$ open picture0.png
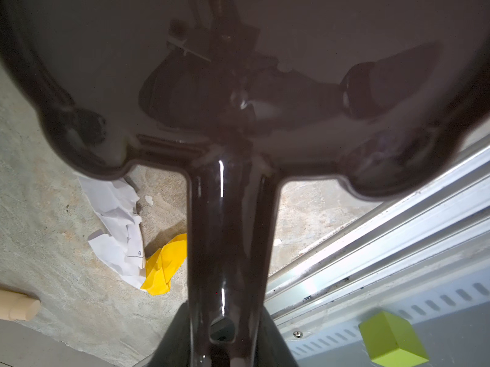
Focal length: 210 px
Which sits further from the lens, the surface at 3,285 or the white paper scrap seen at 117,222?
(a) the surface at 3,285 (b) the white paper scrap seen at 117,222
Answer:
a
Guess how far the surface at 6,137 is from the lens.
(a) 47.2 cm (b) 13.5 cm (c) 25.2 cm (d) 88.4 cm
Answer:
b
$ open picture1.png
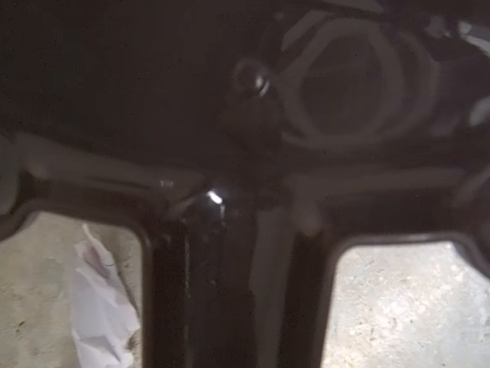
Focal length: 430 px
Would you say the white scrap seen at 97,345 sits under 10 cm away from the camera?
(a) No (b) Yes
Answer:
a
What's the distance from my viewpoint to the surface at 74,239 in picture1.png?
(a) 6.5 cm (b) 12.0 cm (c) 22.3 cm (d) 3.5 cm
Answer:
c
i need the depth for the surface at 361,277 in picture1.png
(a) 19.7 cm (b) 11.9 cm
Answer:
a
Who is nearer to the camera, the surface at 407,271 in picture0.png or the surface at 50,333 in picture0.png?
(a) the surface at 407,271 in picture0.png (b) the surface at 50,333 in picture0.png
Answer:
a
